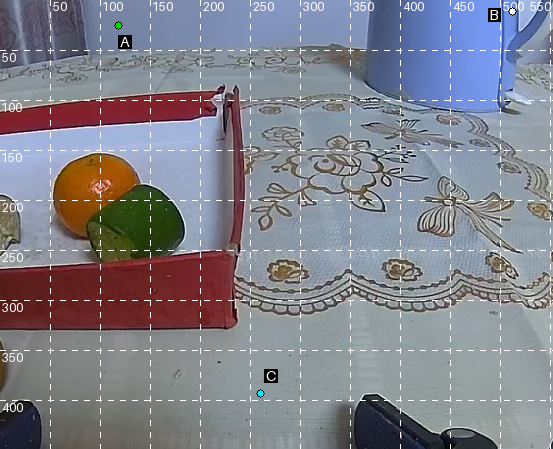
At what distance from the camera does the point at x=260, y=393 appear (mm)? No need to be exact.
Approx. 163 mm
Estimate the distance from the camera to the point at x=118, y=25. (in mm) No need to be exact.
Approx. 1201 mm
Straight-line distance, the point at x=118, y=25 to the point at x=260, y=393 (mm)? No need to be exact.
Approx. 1242 mm
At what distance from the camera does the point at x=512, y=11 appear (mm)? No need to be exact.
Approx. 405 mm
